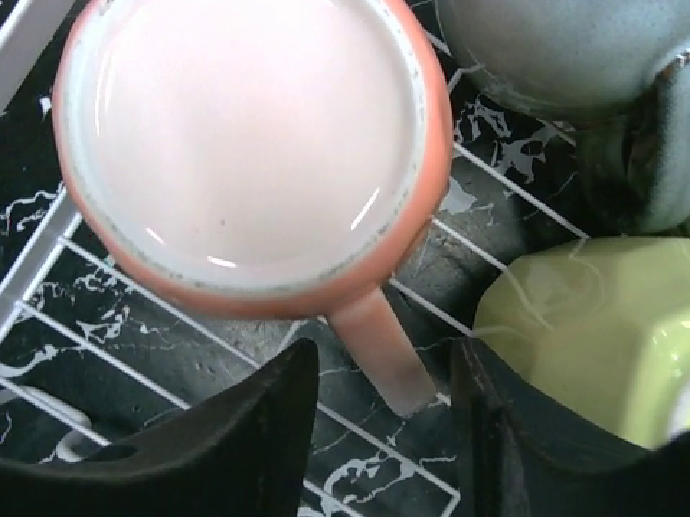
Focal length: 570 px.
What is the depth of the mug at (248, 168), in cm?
11.3
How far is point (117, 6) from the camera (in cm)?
10.8
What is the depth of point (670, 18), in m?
0.125
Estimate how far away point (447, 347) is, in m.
0.251
